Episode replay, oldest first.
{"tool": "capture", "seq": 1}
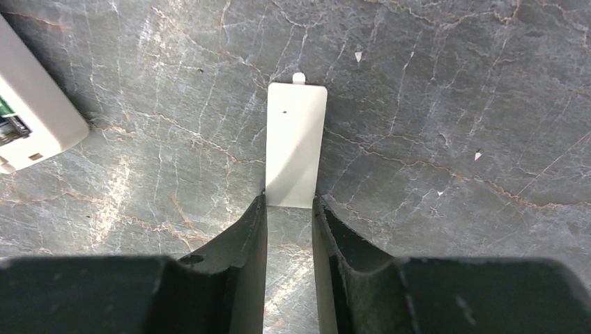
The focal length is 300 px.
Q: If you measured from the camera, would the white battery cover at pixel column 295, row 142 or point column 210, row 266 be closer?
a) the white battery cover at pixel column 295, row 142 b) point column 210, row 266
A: b
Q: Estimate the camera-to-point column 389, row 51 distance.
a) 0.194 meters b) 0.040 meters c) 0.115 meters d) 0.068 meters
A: c
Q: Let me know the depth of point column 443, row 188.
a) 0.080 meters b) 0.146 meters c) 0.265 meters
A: b
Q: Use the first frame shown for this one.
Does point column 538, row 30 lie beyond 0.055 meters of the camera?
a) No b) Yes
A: b
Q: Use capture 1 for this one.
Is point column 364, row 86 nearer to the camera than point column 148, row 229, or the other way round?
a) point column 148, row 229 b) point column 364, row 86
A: b
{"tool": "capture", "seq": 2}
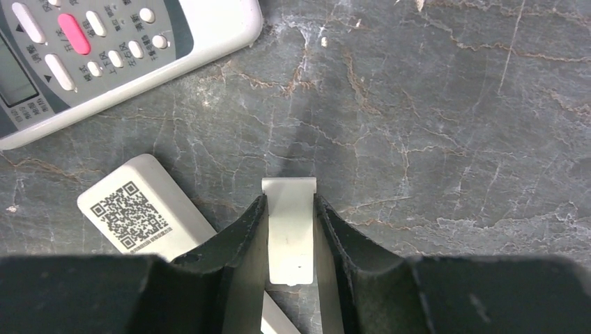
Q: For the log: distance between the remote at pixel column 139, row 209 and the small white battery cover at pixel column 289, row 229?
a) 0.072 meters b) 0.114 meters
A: a
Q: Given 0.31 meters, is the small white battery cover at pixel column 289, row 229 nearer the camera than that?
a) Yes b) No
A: a
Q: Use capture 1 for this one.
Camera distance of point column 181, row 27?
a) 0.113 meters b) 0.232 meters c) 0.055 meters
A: a
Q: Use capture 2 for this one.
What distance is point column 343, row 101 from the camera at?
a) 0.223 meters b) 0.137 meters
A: b
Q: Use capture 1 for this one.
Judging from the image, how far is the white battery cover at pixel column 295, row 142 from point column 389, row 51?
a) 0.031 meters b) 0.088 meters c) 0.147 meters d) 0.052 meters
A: d
